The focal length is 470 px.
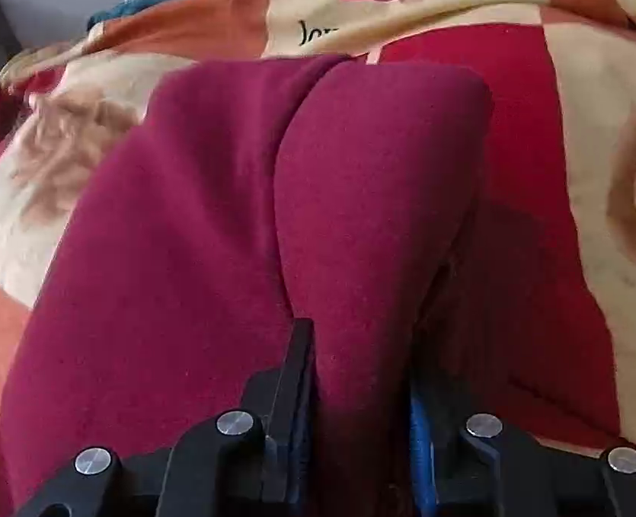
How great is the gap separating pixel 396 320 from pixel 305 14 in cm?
36.9

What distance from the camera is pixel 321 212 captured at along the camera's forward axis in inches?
4.65

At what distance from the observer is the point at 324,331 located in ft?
0.328

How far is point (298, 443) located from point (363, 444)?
0.016 metres

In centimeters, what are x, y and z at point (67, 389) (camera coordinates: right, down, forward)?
(-8.7, 4.7, 14.2)

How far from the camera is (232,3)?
413 mm

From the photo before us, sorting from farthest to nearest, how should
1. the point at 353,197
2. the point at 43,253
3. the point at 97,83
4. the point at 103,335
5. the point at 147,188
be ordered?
1. the point at 97,83
2. the point at 43,253
3. the point at 147,188
4. the point at 103,335
5. the point at 353,197

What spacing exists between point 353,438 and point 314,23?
1.243 feet

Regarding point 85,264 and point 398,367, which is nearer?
point 398,367

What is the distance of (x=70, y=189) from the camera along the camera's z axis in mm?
314

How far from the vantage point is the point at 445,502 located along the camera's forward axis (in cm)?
6.4

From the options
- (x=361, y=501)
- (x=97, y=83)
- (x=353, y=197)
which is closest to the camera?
(x=361, y=501)

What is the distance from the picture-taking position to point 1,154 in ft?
1.319

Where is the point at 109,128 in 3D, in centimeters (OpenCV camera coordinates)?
(-17.6, -10.4, 35.3)

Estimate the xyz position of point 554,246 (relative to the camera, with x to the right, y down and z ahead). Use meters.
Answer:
(0.110, -0.004, 0.199)

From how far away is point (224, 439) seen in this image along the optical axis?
7.7cm

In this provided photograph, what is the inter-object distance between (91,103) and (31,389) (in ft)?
1.037

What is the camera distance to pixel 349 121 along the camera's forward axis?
128 millimetres

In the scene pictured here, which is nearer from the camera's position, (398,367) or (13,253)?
(398,367)

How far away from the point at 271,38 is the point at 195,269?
337mm

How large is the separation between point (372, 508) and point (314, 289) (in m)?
0.052

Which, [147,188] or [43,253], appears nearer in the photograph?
[147,188]

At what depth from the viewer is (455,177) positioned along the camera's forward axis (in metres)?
0.114
